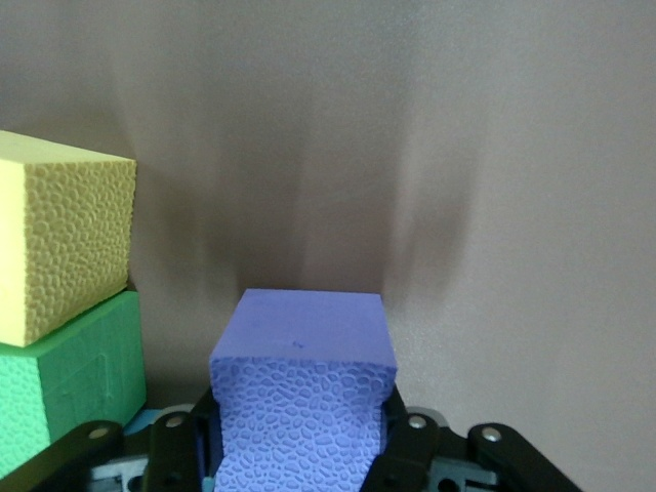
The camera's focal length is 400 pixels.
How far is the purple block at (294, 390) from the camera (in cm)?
12.7
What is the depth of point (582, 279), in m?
0.169
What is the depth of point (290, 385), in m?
0.125
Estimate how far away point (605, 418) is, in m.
0.185
